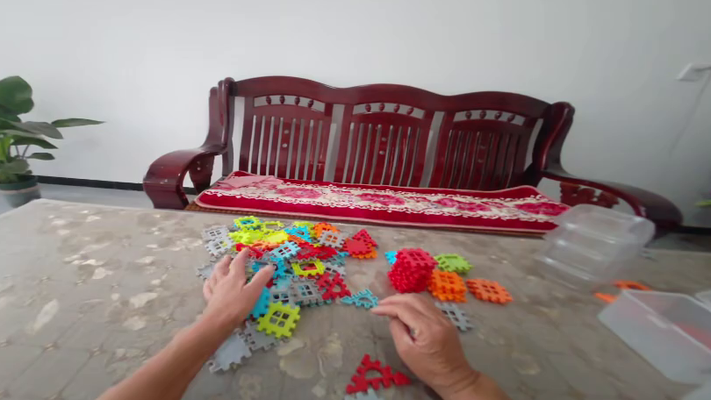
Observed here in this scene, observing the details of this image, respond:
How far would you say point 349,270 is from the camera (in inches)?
21.43

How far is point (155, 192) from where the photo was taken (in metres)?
0.829

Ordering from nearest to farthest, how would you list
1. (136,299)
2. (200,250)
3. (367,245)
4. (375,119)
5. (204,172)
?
(136,299) → (200,250) → (367,245) → (204,172) → (375,119)

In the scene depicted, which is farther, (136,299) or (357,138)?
(357,138)

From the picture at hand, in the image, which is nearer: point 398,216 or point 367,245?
point 367,245

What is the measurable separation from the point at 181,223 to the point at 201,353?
417 millimetres

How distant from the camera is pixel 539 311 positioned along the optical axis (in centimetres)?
53.1

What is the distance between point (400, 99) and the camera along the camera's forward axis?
135.3cm

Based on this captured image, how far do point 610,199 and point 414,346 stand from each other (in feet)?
4.286

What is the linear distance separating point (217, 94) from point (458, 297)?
1345 millimetres

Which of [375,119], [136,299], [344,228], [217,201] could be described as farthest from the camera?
[375,119]

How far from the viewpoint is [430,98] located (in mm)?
1371

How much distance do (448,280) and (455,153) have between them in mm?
1145

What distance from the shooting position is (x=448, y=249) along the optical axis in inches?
26.69

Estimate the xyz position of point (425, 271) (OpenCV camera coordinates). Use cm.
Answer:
(10.9, 15.2, 48.6)

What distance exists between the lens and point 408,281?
1.641 feet

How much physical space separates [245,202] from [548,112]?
1.543m

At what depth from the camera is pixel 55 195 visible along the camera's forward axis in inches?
53.30

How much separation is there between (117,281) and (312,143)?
3.696 ft

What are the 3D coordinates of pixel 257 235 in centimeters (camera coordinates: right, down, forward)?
(-20.7, 10.0, 56.9)

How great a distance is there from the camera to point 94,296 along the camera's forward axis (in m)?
0.373

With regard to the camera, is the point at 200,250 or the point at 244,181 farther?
the point at 244,181

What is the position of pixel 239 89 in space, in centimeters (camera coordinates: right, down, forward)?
(-55.5, -70.5, 120.7)
